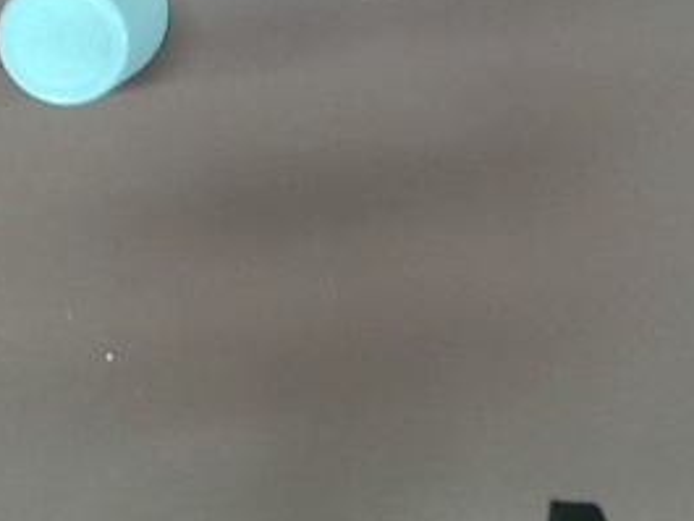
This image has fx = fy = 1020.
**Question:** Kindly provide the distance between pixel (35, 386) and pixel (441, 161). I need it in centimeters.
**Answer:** 26.3 cm.

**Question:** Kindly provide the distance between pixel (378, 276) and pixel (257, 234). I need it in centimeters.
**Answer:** 7.1 cm.

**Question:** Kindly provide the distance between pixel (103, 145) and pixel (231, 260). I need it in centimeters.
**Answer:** 9.3 cm.

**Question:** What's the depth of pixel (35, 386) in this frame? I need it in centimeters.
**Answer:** 58.2 cm.

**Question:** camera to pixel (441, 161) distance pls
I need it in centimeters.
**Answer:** 54.1 cm.

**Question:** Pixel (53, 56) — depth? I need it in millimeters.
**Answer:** 425 mm.

